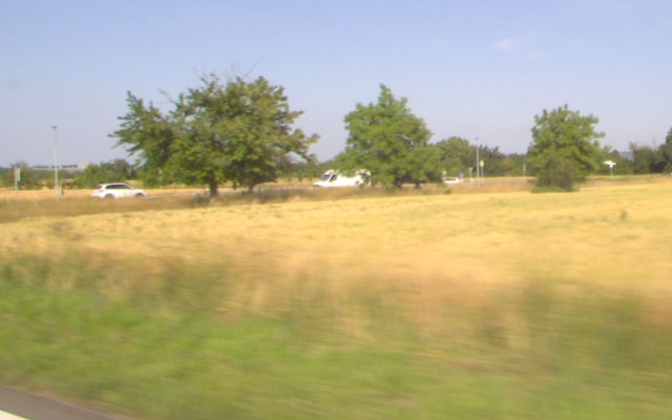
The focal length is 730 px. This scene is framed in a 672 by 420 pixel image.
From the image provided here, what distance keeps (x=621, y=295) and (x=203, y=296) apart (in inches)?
199

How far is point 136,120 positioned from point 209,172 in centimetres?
477

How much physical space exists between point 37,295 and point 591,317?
739 centimetres

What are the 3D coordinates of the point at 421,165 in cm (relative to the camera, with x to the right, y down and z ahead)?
(611, -305, 5173)

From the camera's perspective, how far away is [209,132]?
39.9 meters

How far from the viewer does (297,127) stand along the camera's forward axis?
44.2 meters

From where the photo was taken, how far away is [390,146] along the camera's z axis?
2014 inches

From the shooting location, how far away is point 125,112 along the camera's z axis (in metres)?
42.2

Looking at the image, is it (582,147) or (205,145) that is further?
(582,147)

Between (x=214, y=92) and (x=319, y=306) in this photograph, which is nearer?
(x=319, y=306)

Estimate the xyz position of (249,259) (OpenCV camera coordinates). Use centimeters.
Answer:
(-102, 57, 927)

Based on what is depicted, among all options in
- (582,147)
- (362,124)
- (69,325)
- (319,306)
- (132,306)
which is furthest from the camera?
(582,147)

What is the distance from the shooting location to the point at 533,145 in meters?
75.5

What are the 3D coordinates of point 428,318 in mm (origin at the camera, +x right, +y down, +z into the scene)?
(881, 979, 6878)

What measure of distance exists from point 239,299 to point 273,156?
35757 mm

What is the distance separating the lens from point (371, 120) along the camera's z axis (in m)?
54.8

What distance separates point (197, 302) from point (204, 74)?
3420 cm

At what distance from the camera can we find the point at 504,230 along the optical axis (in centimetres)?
1678

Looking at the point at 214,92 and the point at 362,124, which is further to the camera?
the point at 362,124

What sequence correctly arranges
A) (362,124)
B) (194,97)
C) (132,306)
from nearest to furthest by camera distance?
(132,306) → (194,97) → (362,124)

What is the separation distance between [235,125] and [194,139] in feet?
8.56

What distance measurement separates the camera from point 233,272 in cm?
941

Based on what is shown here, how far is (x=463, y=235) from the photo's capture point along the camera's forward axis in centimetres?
1623
